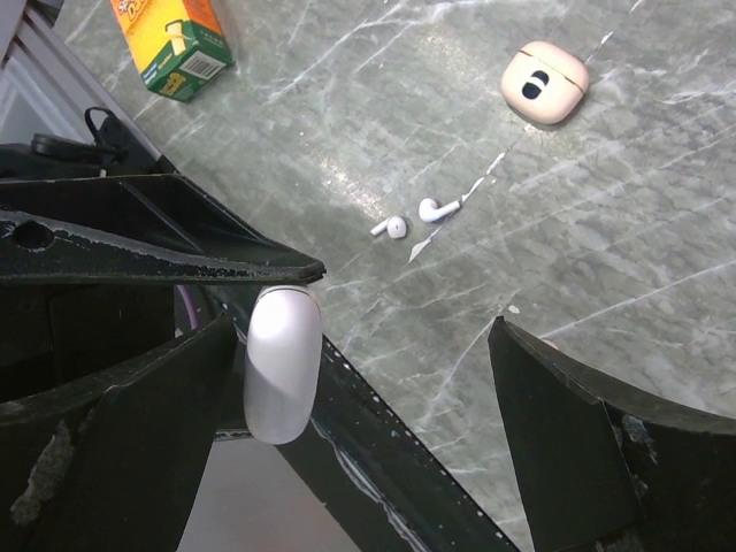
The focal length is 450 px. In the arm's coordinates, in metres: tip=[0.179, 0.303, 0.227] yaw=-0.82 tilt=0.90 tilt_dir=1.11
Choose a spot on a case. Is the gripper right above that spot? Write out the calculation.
Case: at (282, 362)
Spot straight below the gripper: (490, 284)
Error right in the picture ~ -0.015 m
Error up in the picture ~ -0.008 m
Picture right, in the arm's axes = (cos(yaw), sin(yaw)) = (cos(-0.82), sin(-0.82)) = (0.682, -0.731)
Picture up, in the arm's axes = (-sin(yaw), cos(yaw)) = (0.731, 0.682)
Move = error right * picture right + error up * picture up = -0.015 * (0.682, -0.731) + (-0.008) * (0.731, 0.682) = (-0.016, 0.006) m
New position = tip + move = (0.179, 0.303) + (-0.016, 0.006) = (0.163, 0.309) m
Distance to move = sqrt((-0.016)**2 + 0.006**2) = 0.017 m
Lined up (within 0.02 m)? 0.017 < 0.02, so yes
